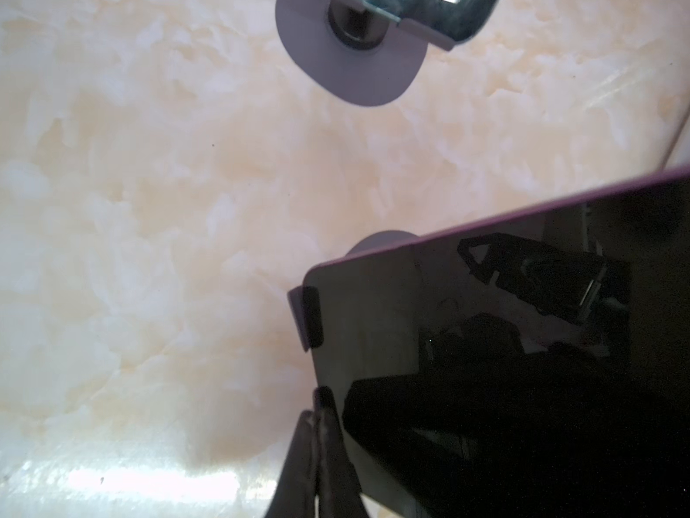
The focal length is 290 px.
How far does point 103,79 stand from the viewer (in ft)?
0.386

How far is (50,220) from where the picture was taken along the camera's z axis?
0.106 meters

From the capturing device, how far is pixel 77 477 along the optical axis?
0.101 metres

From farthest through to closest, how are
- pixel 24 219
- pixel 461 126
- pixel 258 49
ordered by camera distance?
pixel 461 126
pixel 258 49
pixel 24 219

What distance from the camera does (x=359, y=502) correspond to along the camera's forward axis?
6.1 centimetres

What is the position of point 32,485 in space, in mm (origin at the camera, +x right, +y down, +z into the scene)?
(-116, 79, 97)

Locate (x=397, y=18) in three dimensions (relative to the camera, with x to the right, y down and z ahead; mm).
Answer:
(18, -82, 108)

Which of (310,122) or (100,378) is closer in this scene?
(100,378)

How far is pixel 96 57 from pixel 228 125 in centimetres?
6.1

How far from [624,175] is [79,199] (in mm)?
312

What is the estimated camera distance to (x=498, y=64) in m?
0.189

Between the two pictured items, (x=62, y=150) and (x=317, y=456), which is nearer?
(x=317, y=456)

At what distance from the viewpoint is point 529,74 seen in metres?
0.197

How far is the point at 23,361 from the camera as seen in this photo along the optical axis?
0.099 m

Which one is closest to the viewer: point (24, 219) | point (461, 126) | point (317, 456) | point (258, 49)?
point (317, 456)

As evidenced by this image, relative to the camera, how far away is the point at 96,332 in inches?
4.25

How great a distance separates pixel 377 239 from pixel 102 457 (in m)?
0.145

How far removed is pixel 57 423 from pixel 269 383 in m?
0.081

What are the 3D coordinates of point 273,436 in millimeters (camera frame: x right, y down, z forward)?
(-32, 73, 126)

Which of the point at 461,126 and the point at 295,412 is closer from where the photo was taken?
the point at 295,412

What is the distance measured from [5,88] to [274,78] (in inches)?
4.38

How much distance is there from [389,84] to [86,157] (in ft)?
0.492

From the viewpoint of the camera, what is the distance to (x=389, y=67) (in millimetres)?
163
